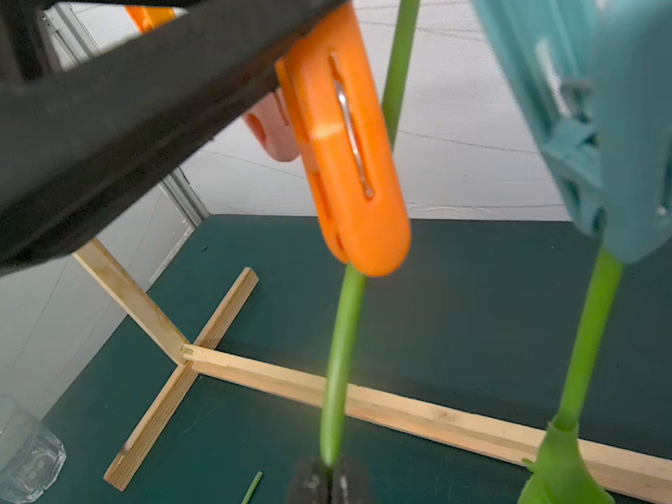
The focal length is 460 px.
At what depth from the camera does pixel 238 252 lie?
28.10 inches

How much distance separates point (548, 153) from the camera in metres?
0.085

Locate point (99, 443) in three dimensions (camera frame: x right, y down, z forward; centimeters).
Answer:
(-27.8, 20.8, 53.0)

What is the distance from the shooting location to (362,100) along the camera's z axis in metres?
0.088

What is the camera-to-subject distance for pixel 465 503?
353mm

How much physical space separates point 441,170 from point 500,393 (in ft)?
0.870

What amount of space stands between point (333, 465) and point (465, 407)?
1.126 ft

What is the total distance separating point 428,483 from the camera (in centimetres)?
37.3

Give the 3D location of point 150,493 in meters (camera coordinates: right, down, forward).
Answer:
(-0.186, 0.225, 0.458)

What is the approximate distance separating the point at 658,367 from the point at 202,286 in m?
0.548

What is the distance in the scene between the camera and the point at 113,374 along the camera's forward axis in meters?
0.611

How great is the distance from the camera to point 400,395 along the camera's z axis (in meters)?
0.436

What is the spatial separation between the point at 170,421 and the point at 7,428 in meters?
0.166

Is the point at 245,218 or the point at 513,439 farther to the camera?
the point at 245,218

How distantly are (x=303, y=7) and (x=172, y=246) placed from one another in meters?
0.784

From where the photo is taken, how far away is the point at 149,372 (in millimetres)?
587

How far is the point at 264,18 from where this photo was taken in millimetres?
71

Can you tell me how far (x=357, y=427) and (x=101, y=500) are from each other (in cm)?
28.1

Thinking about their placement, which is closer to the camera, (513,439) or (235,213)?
(513,439)

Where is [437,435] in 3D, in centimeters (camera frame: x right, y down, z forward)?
(8.3, 14.0, 38.7)
